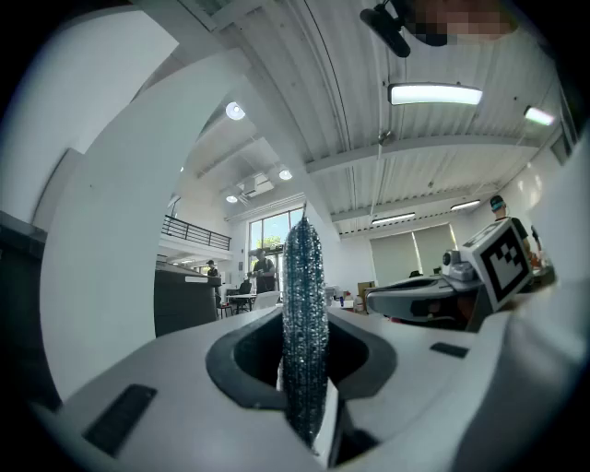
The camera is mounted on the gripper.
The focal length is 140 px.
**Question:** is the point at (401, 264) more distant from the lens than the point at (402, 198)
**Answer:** yep

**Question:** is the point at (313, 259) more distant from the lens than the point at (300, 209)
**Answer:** nope

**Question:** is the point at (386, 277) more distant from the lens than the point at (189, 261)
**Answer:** nope

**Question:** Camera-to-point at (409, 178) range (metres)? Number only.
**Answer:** 2.30

